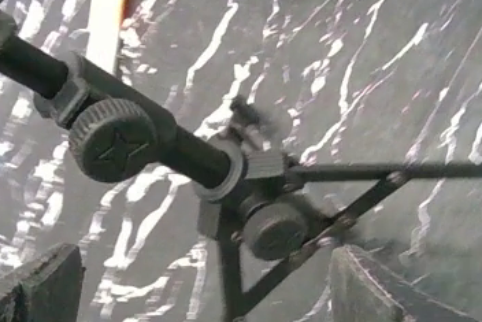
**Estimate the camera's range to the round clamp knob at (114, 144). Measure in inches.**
5.9 in, roughly.

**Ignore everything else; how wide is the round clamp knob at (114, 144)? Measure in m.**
It measures about 0.021 m.

